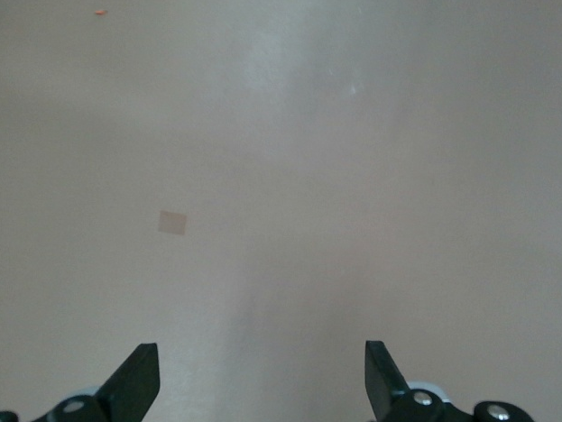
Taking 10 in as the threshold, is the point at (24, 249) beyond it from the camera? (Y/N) Y.
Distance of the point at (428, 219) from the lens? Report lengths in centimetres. 39.0 cm.
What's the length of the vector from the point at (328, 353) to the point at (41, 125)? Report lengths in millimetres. 407 mm.
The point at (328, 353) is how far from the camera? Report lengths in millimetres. 402 mm.
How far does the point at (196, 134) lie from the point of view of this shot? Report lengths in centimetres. 38.1 cm.
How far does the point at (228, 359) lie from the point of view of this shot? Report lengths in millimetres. 402 mm.
